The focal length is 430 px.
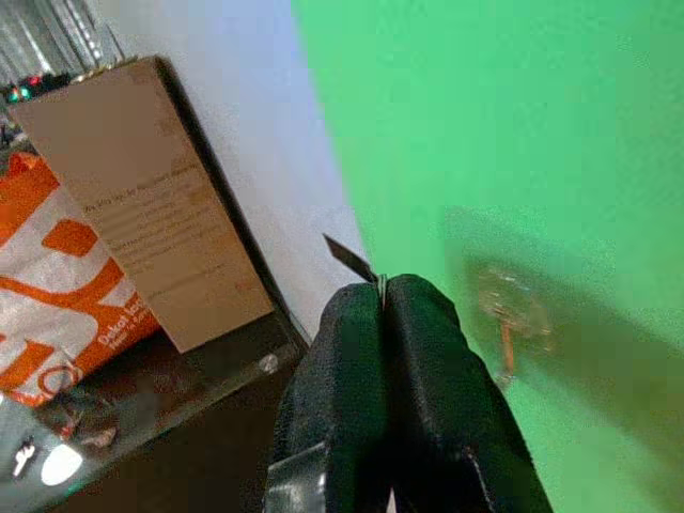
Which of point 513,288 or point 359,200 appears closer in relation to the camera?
point 513,288

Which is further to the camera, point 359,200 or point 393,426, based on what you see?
point 359,200

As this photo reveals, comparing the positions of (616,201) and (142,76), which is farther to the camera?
(142,76)

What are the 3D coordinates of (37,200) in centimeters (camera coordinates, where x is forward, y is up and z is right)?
(60.5, 7.8, -42.6)

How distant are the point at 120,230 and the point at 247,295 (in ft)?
0.655

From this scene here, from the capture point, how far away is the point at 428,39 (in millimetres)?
101

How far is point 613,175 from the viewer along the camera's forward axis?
0.075 m

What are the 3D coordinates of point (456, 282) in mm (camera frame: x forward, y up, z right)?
(139, -9, 39)

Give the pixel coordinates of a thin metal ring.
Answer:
[383, 282]

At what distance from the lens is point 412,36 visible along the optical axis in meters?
0.106

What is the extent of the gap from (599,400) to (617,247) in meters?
0.046

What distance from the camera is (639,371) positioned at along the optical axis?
9.0cm

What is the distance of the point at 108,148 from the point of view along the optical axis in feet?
1.743

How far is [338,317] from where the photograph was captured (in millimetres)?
76

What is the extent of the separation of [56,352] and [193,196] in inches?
14.01

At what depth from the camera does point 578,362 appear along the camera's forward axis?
10.5 cm

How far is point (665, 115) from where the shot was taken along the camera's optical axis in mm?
64

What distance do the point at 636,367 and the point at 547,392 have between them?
35 millimetres
